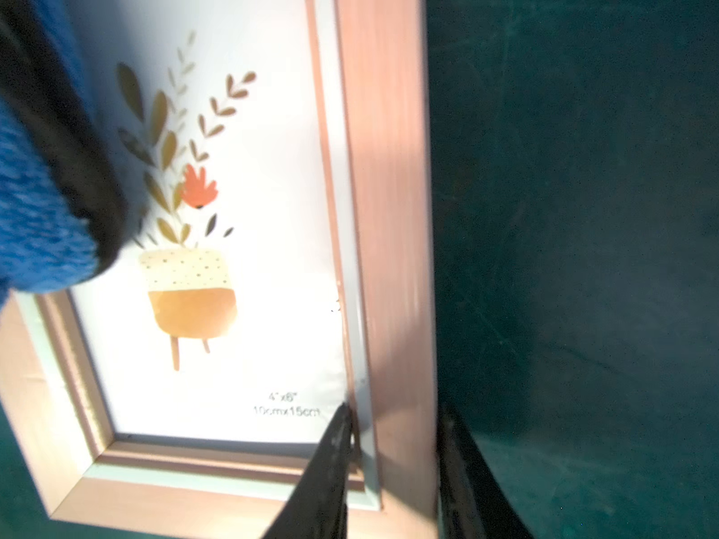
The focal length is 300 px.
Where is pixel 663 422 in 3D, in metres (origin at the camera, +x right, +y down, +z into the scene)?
(0.090, 0.042, 0.082)

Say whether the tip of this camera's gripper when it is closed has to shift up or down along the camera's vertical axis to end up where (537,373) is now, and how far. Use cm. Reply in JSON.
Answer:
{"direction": "up", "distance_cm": 2.1}

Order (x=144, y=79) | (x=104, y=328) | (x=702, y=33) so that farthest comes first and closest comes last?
1. (x=104, y=328)
2. (x=144, y=79)
3. (x=702, y=33)

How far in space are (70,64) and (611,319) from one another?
5.98 inches

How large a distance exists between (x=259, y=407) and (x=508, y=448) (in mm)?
84

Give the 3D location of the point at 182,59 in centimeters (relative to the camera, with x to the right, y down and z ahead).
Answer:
(-4.4, -5.0, 8.0)

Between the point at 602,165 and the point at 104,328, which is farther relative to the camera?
the point at 104,328

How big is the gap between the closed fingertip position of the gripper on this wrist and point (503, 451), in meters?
0.040

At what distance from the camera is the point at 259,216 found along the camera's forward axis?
87 mm

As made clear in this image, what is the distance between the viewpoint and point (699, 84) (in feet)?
0.208

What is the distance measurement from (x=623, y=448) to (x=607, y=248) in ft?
0.196

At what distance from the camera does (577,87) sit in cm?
6.9

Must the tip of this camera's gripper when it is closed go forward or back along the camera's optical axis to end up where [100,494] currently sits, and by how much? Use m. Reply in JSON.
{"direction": "forward", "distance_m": 0.029}

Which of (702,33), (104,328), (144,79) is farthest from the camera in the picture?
(104,328)

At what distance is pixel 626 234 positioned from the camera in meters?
0.074

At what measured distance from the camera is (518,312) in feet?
0.278

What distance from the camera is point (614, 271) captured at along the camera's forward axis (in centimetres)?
7.6

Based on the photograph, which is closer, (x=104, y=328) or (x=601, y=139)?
(x=601, y=139)

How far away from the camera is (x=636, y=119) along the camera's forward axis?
6.8 centimetres

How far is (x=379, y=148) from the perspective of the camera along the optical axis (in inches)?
2.66

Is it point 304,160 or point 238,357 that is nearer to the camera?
point 304,160

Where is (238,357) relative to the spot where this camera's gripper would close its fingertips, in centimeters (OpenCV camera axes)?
(-4.7, -2.3, 0.7)

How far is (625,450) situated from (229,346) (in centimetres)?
12.8

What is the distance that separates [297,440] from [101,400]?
3.05 inches

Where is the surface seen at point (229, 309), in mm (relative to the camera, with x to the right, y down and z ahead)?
(-40, 12, 98)

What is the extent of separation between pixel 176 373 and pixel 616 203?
0.143 m

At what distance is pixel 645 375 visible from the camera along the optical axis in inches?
3.16
